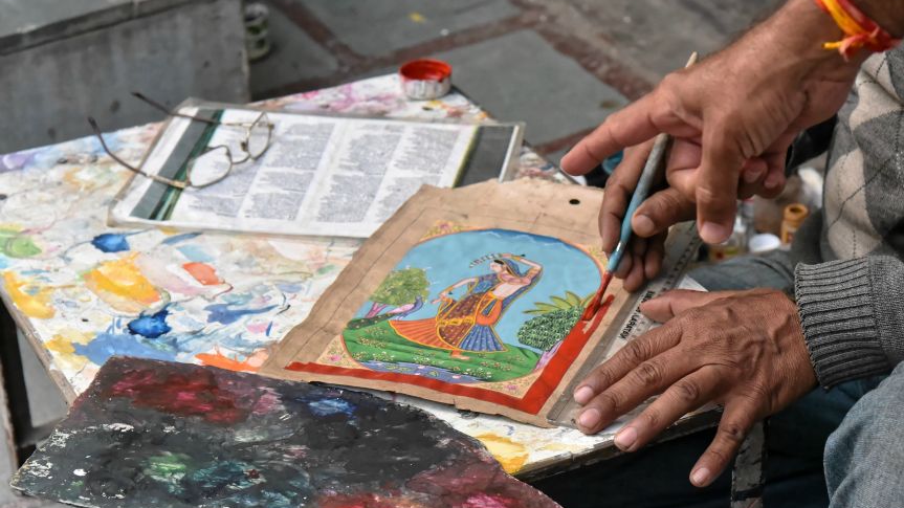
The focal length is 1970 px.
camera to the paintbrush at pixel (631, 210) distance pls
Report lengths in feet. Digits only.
4.5
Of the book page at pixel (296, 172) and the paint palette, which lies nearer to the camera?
paint palette
